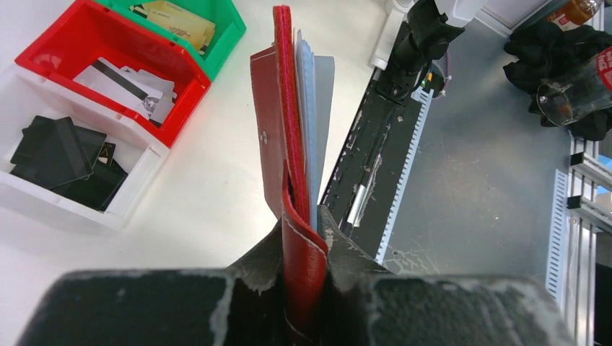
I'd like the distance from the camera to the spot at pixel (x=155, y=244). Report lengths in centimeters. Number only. 40.8
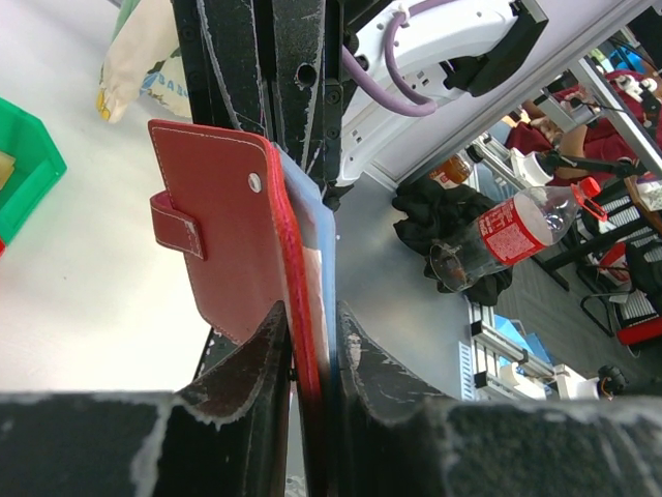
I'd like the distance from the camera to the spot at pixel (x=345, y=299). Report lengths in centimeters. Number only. 72.5
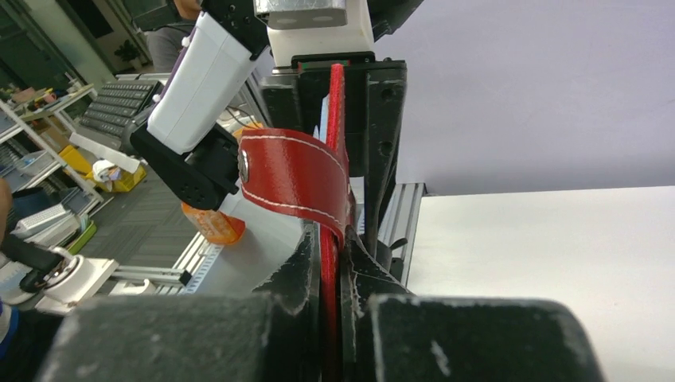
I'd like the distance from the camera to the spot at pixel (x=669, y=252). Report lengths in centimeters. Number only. 49.2
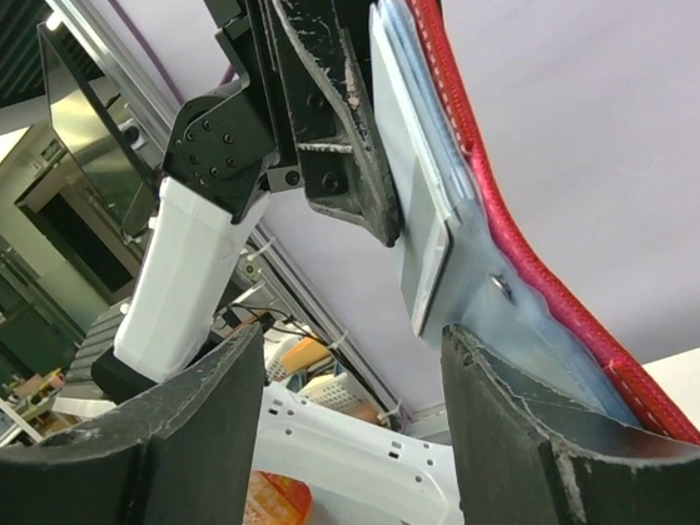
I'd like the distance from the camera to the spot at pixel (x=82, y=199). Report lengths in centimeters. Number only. 479.4
